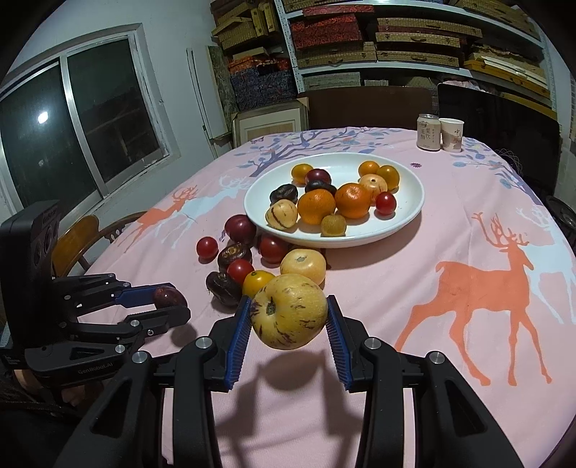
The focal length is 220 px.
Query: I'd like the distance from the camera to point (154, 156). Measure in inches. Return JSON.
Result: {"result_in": 48.4}
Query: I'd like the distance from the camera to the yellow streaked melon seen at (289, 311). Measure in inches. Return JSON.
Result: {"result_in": 3.8}
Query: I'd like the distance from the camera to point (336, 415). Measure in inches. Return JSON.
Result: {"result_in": 4.5}
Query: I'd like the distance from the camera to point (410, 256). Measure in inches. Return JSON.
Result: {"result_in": 8.3}
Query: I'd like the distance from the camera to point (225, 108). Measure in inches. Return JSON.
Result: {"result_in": 59.5}
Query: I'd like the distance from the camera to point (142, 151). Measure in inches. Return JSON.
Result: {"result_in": 45.2}
